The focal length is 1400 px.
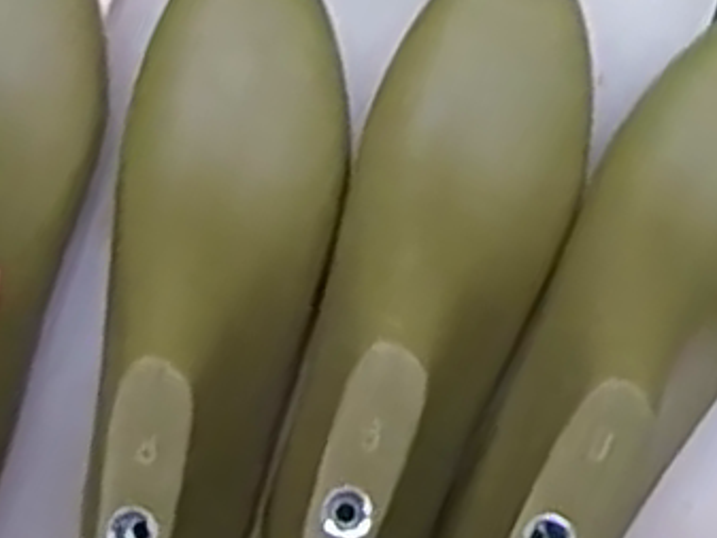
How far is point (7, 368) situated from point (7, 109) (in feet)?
0.311

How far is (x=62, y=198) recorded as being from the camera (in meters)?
0.513

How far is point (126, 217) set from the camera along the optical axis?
1.625 feet

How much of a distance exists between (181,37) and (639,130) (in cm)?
17.2

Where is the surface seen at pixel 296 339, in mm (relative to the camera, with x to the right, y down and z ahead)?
(-22, 25, 507)

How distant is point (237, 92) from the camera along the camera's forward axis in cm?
50.6

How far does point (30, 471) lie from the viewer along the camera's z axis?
1.713 ft

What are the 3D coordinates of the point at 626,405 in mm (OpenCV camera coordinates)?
(83, 42, 439)

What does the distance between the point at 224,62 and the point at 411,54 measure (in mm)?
71

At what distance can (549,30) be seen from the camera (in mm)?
520

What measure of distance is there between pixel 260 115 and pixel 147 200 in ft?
0.170

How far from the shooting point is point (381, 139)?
1.673 feet

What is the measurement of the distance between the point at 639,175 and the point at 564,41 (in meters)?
0.060

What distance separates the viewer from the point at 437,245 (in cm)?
48.2

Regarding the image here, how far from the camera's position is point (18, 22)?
51.9cm

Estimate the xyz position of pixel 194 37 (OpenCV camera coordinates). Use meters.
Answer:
(-0.060, -0.085, 0.510)

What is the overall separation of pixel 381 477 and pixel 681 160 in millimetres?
161

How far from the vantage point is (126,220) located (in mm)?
495
